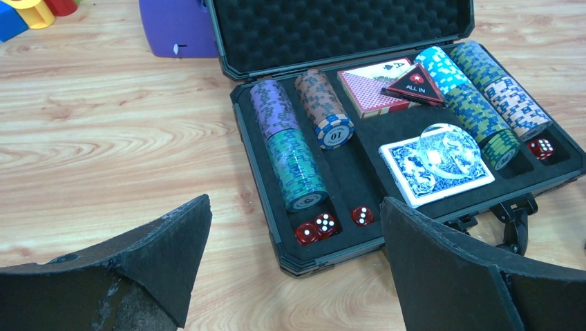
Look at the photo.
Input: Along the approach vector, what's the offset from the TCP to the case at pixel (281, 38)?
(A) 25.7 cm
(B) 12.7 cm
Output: A
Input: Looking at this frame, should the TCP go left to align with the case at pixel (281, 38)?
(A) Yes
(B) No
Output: A
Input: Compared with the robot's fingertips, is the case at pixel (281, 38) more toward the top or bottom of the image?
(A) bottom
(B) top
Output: B
